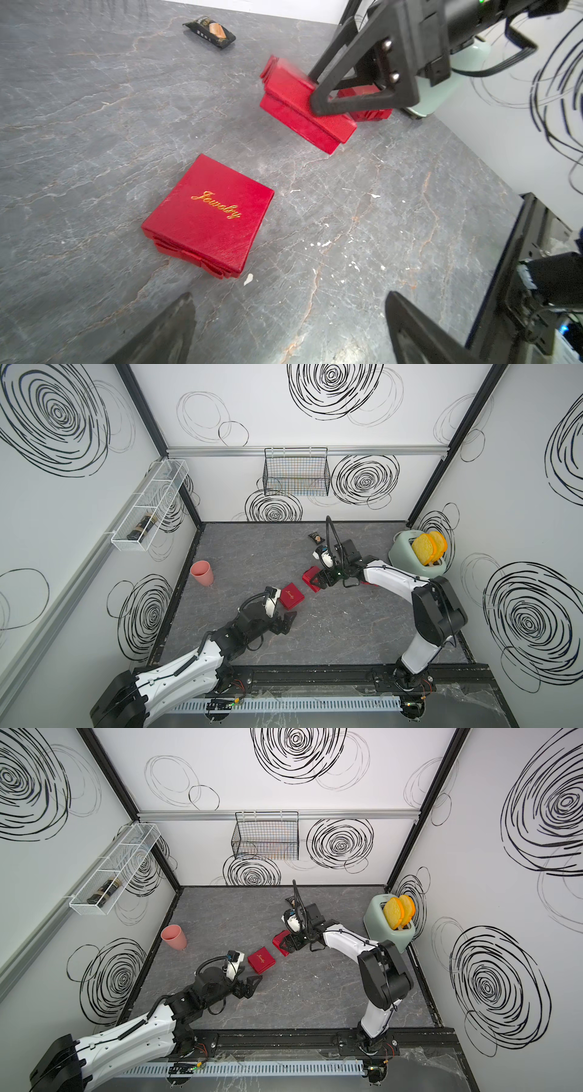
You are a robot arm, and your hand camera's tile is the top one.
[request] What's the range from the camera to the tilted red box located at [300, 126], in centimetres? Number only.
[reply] 18.3
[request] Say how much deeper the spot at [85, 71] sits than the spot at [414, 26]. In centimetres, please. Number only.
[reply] 12.9
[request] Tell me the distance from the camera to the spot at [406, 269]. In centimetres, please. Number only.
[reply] 26.6
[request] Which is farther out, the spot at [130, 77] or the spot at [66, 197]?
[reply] spot at [130, 77]
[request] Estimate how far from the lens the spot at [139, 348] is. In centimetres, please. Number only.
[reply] 6.3
